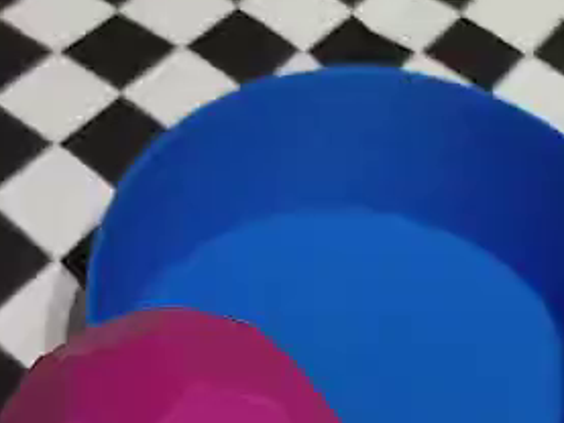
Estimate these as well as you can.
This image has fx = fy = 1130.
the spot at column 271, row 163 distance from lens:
215 mm.
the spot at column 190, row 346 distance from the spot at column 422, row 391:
102 mm.
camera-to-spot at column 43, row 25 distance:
256 mm.
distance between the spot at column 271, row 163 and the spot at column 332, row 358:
39 mm.
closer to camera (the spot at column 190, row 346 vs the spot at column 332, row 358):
The spot at column 190, row 346.
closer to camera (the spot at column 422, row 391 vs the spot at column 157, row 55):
The spot at column 422, row 391.
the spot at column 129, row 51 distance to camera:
253 mm.
